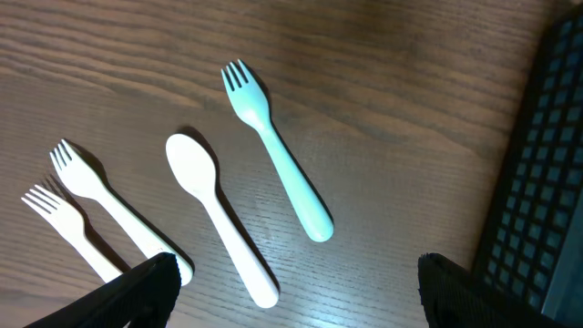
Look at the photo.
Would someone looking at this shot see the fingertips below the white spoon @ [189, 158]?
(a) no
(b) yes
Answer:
(b)
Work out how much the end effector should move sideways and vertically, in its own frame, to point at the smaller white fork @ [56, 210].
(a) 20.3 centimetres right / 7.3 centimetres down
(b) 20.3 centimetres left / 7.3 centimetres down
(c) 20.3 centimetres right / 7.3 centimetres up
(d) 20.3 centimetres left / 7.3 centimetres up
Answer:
(b)
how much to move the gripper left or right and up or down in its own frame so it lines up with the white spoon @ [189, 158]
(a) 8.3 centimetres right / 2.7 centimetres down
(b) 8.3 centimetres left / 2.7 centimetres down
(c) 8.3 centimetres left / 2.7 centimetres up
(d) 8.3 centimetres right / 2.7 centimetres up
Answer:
(b)
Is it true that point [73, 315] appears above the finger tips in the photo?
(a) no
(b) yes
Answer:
(a)
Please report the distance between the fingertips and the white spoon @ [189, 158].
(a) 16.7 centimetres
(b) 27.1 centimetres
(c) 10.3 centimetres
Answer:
(a)
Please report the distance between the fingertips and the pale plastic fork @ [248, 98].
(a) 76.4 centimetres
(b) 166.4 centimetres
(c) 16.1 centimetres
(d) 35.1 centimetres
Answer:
(c)
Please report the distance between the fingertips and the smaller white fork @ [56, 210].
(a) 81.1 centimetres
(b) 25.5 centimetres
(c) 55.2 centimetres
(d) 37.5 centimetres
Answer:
(b)
